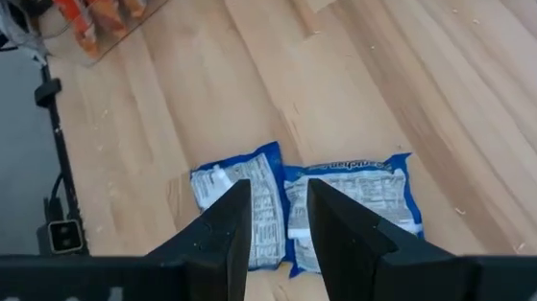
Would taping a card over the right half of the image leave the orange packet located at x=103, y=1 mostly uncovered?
Yes

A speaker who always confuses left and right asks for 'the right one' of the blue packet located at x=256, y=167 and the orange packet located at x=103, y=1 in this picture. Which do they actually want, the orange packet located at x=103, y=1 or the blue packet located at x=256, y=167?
The orange packet

